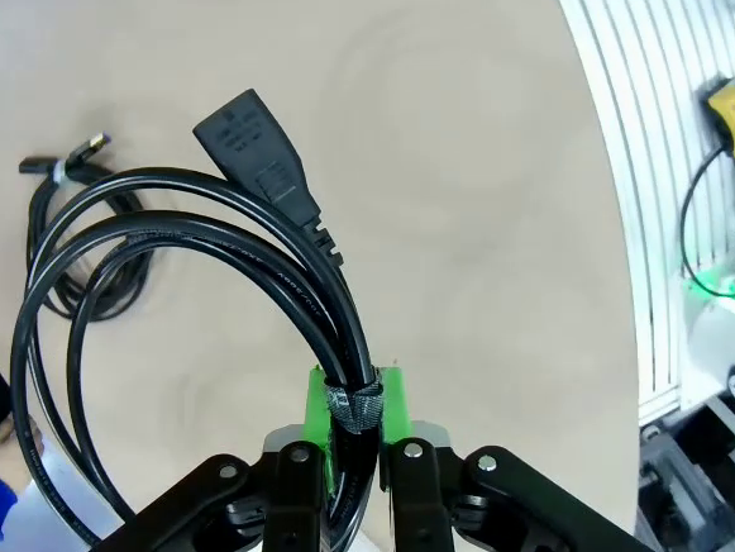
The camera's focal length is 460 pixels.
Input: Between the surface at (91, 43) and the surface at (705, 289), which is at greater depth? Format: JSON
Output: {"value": "surface at (705, 289)"}
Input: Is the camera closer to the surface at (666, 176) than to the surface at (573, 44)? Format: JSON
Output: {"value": false}
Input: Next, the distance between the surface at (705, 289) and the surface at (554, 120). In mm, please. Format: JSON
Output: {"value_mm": 396}
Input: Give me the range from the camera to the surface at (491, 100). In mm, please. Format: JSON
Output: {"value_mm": 293}
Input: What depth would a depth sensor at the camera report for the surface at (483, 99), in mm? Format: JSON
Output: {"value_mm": 293}
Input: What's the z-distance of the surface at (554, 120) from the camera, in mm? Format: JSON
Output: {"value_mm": 299}
